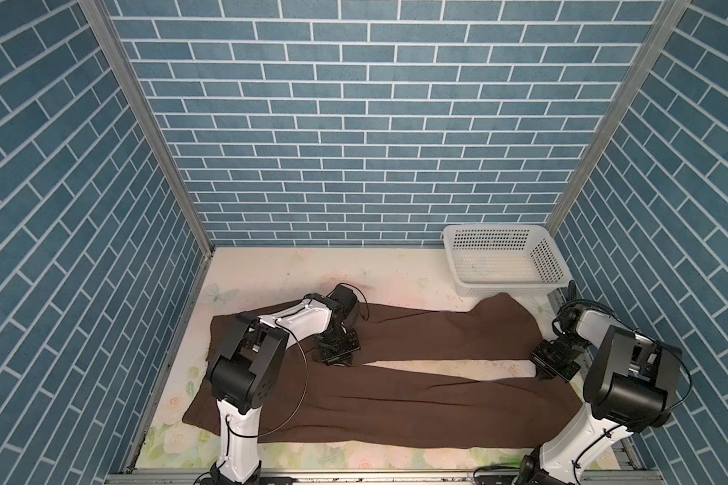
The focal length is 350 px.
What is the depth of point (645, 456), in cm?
83.4
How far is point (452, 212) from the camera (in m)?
1.157
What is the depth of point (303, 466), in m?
0.797
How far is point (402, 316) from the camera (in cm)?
104.7
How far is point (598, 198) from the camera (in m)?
0.979
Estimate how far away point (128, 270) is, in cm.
84.8
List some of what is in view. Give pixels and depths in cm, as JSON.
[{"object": "white plastic basket", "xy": [483, 260], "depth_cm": 119.9}]
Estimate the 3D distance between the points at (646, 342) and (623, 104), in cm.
65.8
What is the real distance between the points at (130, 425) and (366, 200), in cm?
87.8
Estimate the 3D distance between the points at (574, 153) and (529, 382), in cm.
65.6
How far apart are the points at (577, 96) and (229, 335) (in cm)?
98.6
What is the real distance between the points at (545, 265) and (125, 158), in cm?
122.3
